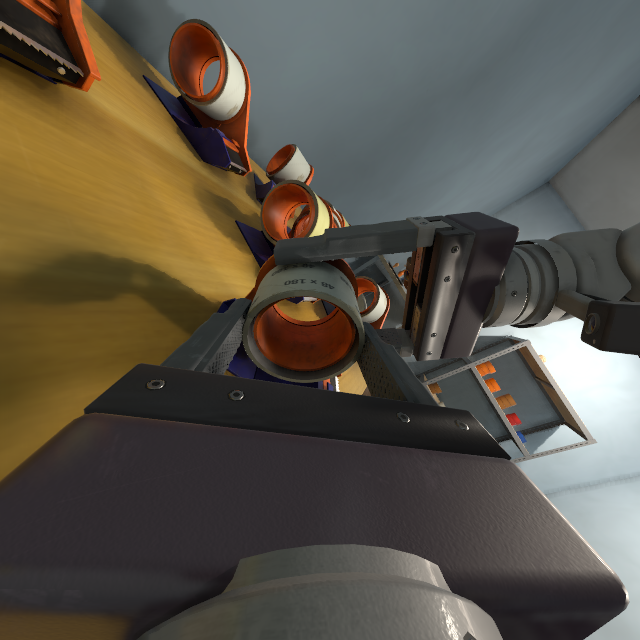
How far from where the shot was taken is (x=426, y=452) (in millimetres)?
61

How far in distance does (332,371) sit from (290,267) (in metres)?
0.084

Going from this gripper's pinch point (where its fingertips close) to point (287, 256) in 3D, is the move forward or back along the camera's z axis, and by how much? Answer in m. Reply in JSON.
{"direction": "back", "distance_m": 0.026}

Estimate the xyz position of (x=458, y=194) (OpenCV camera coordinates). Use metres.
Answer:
(0.887, -0.804, 1.491)

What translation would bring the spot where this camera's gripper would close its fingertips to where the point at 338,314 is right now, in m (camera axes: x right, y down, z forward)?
(0.030, -0.009, 0.028)

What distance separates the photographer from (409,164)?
3.034 ft

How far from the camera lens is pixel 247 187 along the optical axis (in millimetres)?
443

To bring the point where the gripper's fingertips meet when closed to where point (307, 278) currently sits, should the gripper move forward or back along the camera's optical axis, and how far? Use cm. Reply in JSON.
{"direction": "back", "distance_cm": 3.9}

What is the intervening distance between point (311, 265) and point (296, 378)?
0.285 feet

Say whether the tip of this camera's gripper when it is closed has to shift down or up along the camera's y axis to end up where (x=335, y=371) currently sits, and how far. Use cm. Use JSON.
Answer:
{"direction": "down", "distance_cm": 3.6}

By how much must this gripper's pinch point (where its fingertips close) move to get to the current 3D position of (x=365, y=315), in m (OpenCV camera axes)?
(0.096, -0.012, 0.239)

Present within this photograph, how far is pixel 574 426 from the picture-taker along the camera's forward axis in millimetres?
2253

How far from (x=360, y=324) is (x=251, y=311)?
2.71 inches

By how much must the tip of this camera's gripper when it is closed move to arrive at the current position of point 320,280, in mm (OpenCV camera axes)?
(13, -29, -38)

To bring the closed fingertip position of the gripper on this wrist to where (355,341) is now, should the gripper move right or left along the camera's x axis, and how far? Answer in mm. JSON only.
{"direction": "right", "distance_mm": 39}

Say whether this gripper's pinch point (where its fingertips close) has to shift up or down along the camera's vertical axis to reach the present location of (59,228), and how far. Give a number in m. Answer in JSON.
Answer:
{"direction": "up", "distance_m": 0.056}

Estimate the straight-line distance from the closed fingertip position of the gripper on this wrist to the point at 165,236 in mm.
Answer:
143

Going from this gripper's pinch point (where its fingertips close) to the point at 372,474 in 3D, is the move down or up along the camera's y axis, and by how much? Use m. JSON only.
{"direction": "down", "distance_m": 0.030}

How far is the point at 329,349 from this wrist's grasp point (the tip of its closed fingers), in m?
0.030

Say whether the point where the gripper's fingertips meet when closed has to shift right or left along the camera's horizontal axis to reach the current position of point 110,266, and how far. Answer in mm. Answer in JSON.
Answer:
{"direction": "left", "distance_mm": 120}
